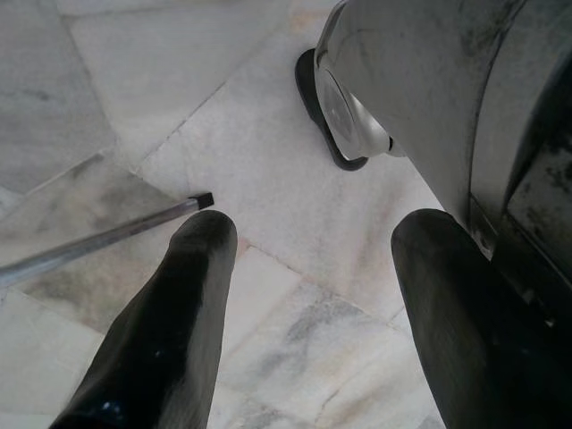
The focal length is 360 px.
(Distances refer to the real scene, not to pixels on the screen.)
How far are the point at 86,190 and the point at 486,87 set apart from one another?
599 millimetres

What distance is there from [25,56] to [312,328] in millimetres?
606

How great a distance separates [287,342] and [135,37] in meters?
0.543

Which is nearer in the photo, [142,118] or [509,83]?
[509,83]

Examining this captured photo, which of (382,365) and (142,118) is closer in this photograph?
(142,118)

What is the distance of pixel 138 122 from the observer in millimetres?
528

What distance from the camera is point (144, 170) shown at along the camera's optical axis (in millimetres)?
549

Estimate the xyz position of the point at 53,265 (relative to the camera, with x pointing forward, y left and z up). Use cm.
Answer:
(38.0, 25.2, -5.1)

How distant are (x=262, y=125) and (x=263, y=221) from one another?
0.150 m

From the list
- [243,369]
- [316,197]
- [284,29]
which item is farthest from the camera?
[243,369]

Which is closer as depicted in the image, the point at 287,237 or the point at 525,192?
the point at 525,192

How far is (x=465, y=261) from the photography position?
0.075 meters

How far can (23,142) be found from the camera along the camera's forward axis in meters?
0.527

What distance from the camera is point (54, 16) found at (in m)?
0.480

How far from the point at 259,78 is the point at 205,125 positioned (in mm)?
106

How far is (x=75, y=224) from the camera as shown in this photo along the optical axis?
56.7 centimetres

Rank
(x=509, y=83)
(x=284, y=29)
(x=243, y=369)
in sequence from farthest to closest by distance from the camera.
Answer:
(x=243, y=369) → (x=284, y=29) → (x=509, y=83)

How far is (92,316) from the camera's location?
61.2cm

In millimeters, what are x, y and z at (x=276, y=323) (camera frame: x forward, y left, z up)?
(634, 22, -187)

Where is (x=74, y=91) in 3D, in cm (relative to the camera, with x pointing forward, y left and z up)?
(51.0, 30.9, 18.3)

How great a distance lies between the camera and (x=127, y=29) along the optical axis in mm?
488

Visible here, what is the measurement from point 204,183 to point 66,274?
280 millimetres

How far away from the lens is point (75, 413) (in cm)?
5.4
